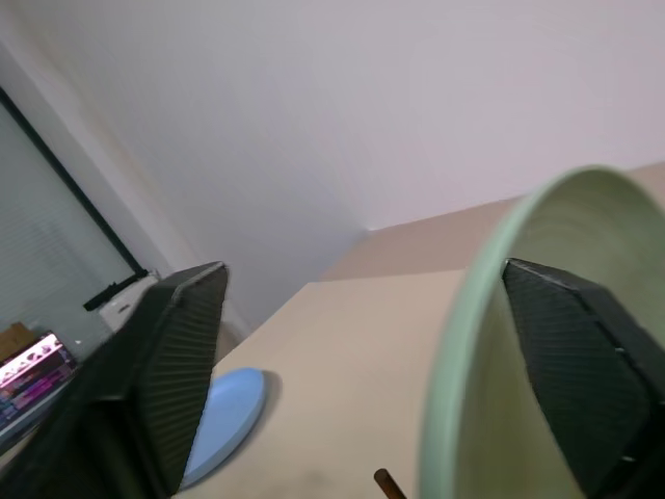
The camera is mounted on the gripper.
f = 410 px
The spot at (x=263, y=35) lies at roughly 77.8 cm from the camera.
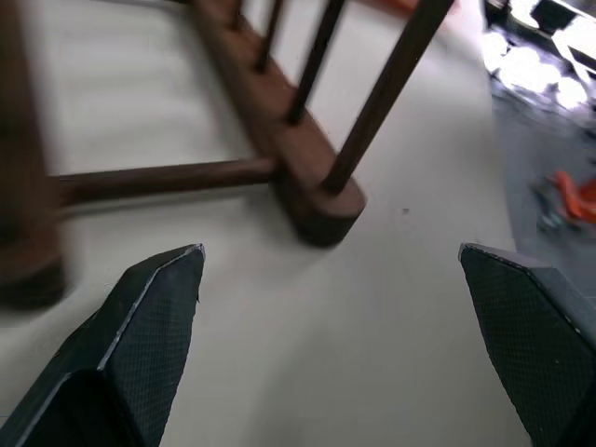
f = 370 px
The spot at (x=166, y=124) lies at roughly 15.9 cm from the camera.
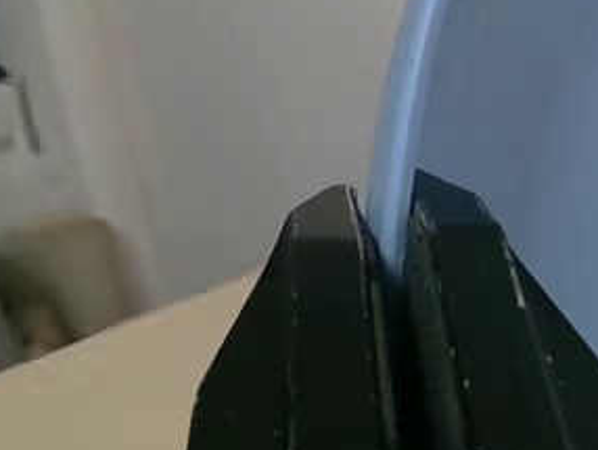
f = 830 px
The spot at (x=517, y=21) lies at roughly 11.5 cm from the camera.
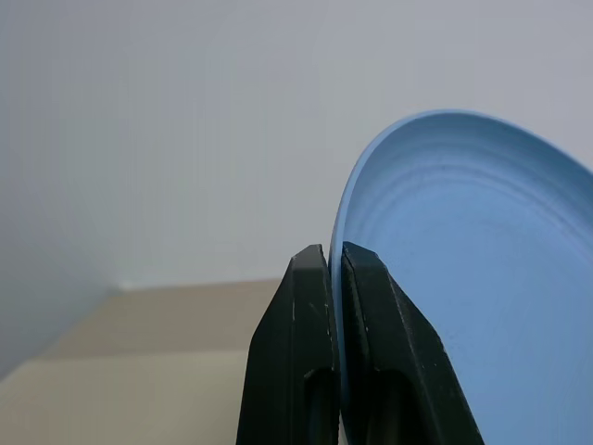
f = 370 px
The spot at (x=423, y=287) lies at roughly 12.7 cm from the camera.
